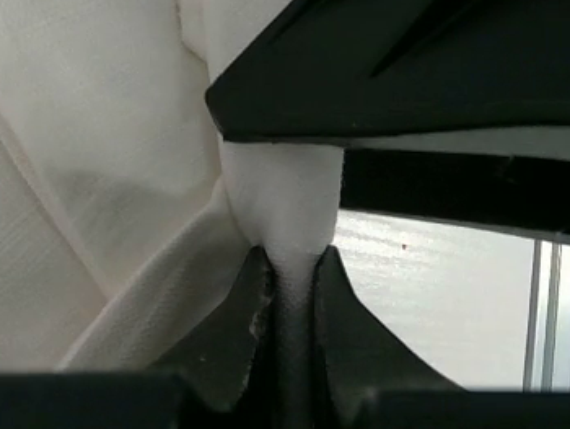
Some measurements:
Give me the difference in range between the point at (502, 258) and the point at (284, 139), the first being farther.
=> about 13.2cm
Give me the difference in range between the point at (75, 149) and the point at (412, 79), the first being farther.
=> about 2.7cm
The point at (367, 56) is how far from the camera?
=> about 10.3cm
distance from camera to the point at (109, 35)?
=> about 12.7cm
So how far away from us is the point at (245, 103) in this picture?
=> about 11.8cm
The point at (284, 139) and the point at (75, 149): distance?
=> about 4.1cm
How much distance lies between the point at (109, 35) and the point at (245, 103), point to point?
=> about 3.3cm
